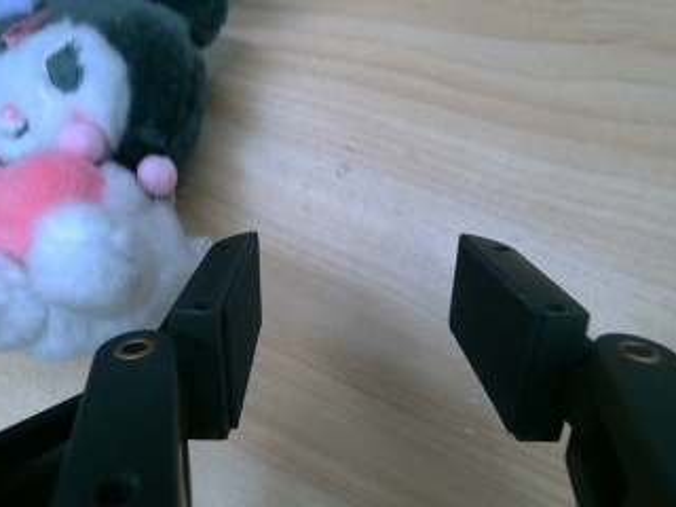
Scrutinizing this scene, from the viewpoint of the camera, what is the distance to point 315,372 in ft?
0.427

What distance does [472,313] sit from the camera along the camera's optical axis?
0.311 feet

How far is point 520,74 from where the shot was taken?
16.3 cm

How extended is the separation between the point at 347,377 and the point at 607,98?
0.129 m

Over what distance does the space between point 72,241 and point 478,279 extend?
0.080 meters

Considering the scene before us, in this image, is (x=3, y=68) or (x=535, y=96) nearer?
(x=3, y=68)

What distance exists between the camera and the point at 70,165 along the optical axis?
9.8 centimetres

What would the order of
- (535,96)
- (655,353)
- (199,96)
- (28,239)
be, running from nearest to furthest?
(655,353), (28,239), (199,96), (535,96)

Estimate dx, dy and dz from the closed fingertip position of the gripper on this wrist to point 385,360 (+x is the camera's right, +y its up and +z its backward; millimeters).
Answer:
(9, -24, -19)

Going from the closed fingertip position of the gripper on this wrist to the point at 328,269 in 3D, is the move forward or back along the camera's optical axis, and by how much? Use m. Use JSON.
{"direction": "forward", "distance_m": 0.027}

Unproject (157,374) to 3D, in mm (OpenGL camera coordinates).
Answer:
(-24, -16, -61)

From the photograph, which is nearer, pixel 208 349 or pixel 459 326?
pixel 208 349

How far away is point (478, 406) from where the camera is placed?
0.418ft

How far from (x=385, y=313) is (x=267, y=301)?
0.116 ft

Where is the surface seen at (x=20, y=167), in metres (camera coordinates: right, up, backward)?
(-0.067, 0.018, -0.094)

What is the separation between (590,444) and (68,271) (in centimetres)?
9.4

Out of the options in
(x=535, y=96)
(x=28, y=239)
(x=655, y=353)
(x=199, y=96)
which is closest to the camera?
(x=655, y=353)

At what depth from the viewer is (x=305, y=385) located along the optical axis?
5.08 inches

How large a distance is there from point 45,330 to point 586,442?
4.18 inches

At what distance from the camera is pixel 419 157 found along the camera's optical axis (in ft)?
0.500

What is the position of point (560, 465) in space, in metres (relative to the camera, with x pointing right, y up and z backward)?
(0.059, -0.056, -0.123)

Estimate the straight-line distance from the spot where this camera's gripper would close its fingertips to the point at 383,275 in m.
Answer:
0.028

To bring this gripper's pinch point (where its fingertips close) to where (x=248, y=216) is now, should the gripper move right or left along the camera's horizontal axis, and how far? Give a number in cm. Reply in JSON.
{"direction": "left", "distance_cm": 3.3}

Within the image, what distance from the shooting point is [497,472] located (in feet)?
0.400

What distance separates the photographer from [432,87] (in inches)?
6.36

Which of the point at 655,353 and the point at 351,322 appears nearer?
the point at 655,353
